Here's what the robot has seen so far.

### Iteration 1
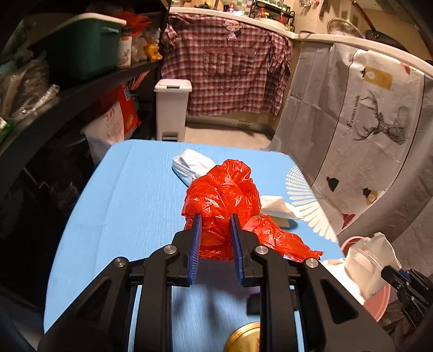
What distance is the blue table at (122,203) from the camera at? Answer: 22.9 cm.
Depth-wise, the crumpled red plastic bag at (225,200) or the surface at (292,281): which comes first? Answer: The surface at (292,281).
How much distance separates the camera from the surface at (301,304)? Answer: 5.2 cm.
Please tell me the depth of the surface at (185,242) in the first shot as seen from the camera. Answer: 8.4 cm.
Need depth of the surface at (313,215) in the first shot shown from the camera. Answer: 27.9 cm.

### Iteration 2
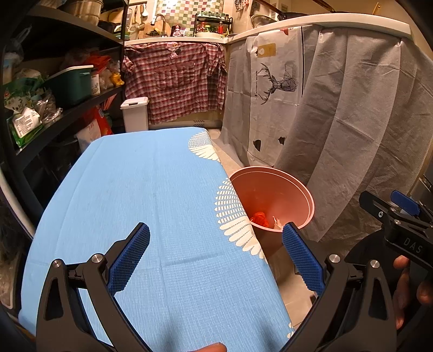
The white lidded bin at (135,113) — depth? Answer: 97.9 cm.
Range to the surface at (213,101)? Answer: 130.1 cm.
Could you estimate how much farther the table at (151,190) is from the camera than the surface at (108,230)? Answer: 9.9 cm.
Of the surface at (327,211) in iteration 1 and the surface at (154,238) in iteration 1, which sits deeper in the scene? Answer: The surface at (327,211) in iteration 1.
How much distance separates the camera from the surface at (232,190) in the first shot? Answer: 13.3 cm.
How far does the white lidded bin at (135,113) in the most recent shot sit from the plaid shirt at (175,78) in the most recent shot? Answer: 42.7 cm.
